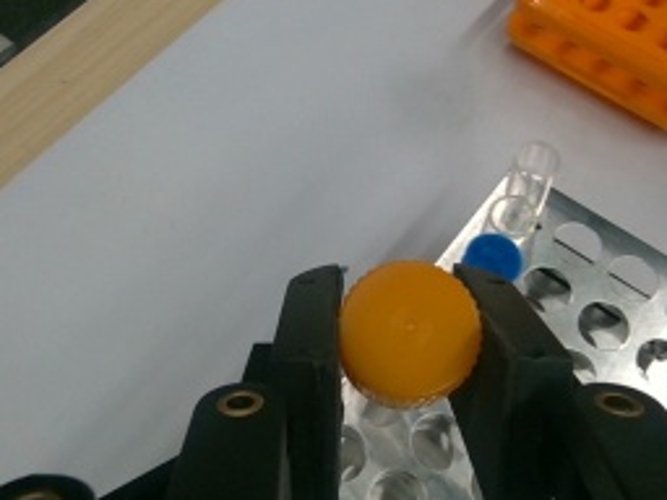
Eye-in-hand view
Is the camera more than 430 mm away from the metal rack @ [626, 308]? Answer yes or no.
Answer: no
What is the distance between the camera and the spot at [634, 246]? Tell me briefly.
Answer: That's 213 mm.
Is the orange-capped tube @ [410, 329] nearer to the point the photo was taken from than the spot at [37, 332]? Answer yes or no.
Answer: yes
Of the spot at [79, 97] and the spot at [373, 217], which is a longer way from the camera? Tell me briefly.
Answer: The more distant is the spot at [79, 97].
